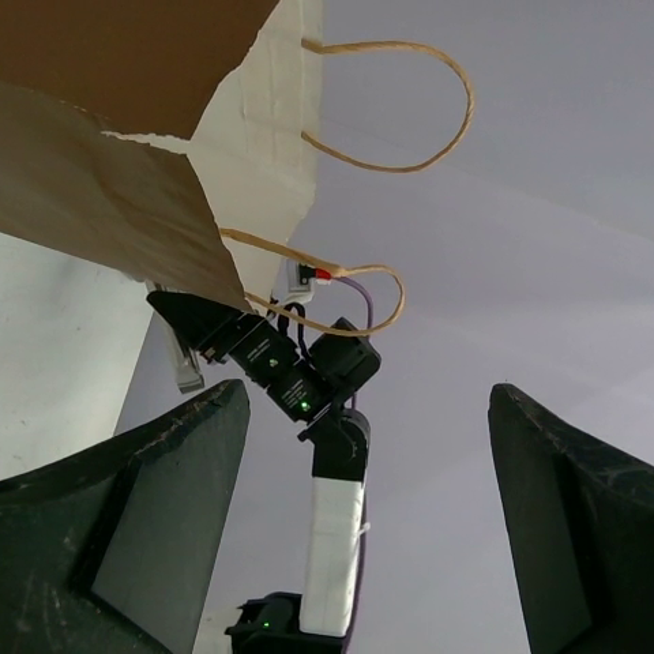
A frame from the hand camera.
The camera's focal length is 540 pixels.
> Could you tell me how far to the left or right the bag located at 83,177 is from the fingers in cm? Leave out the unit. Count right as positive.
-11.8
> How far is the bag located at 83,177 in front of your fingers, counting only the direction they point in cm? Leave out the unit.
10.2
